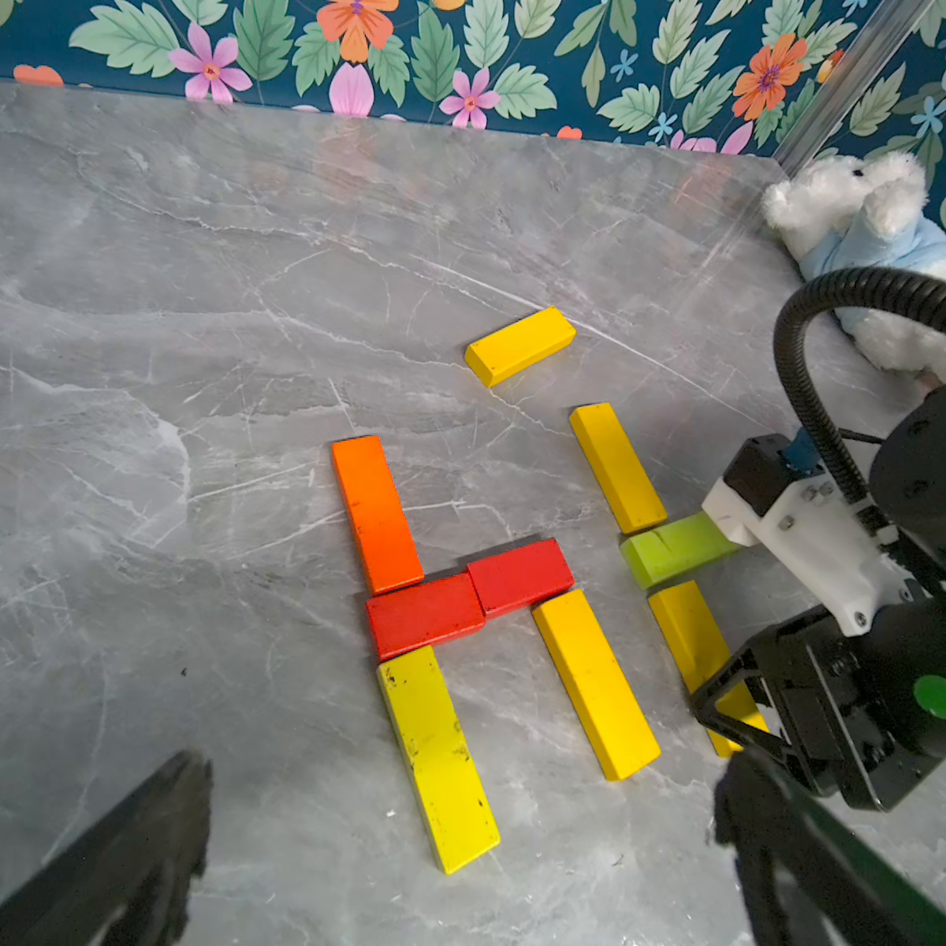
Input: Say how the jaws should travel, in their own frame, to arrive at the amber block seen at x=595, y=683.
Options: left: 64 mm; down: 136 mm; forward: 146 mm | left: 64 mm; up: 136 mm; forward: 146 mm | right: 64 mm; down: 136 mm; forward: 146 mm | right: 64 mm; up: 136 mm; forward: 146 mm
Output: right: 64 mm; down: 136 mm; forward: 146 mm
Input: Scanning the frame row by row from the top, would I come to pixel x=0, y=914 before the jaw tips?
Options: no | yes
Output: no
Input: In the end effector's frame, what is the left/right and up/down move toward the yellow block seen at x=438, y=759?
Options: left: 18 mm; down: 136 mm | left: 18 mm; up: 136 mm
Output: left: 18 mm; down: 136 mm
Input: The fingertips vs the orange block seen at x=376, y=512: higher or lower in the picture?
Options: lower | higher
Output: lower
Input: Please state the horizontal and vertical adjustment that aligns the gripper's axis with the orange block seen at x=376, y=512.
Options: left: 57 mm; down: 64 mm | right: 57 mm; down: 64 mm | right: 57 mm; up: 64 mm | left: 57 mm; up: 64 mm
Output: left: 57 mm; down: 64 mm
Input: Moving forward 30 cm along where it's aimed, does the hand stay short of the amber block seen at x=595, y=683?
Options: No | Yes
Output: No
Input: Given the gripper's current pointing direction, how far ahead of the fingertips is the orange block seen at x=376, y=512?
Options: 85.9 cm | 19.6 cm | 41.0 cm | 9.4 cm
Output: 19.6 cm
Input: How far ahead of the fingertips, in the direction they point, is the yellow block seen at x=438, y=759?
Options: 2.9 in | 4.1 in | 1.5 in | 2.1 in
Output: 4.1 in
